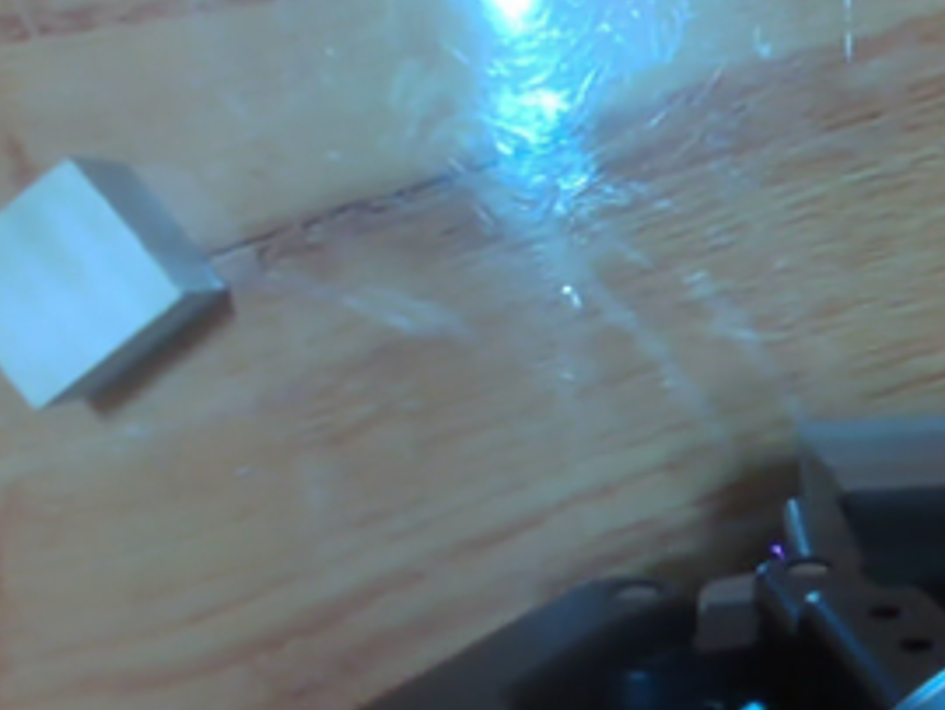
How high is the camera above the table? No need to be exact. 293 millimetres
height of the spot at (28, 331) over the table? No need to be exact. 30 millimetres
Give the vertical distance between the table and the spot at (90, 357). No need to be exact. 30 millimetres
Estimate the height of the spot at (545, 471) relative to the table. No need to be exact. 0 millimetres
